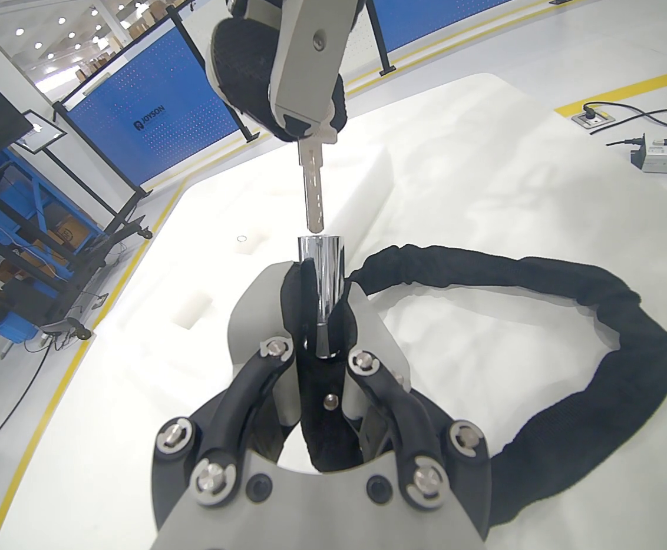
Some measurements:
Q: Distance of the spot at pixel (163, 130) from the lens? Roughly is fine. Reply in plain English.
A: The camera is 2756 mm from the spot at pixel (163, 130).
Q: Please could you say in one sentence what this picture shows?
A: A gripper holds a shiny metal cylinder above a white surface while another gripper holds a slim part just above it, with blue panels and a cart in the background.
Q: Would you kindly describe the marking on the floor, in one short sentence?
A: The floor is marked with yellow lines.
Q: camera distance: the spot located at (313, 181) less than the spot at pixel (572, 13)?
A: yep
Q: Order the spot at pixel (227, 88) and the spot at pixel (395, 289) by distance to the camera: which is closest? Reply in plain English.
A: The spot at pixel (227, 88) sits closer.
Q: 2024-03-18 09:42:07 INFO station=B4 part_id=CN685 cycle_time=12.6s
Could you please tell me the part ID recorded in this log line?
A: The part ID recorded is CN685.
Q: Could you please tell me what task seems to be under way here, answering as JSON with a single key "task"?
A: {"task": "lining up a slim rod-like part with a shiny metal cylinder, apparently to insert it"}
